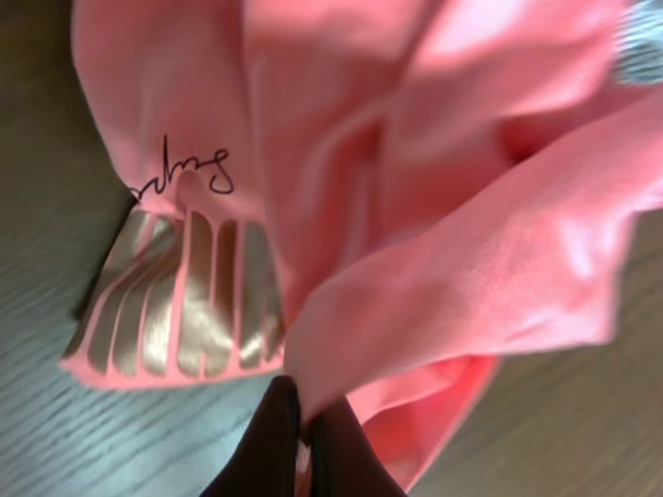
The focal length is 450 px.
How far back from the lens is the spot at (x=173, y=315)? 157 millimetres
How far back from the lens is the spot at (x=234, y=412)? 210 millimetres
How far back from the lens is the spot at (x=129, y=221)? 172 millimetres
